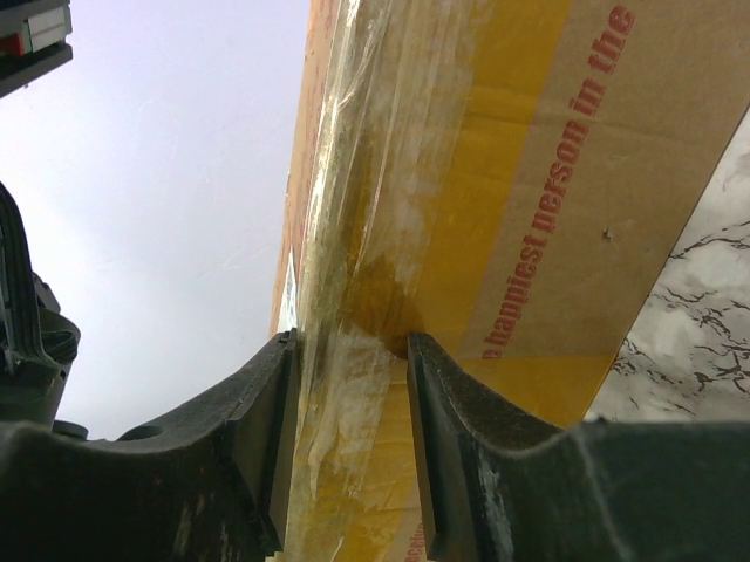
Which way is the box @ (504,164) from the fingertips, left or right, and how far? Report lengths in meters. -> right: 0.041
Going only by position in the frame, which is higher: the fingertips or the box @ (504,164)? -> the box @ (504,164)
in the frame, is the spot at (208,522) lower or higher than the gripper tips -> lower
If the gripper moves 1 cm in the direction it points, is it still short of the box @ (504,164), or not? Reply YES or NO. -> YES
